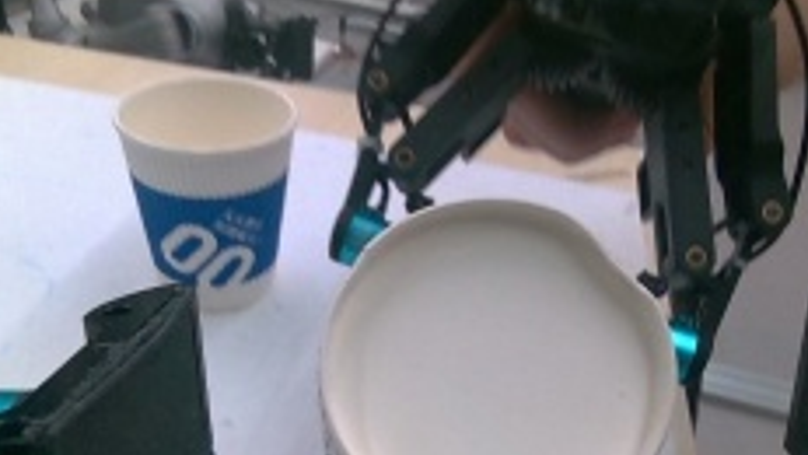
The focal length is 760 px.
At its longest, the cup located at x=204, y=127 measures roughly 11.1 cm.
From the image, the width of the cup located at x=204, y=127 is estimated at 6.2 cm.
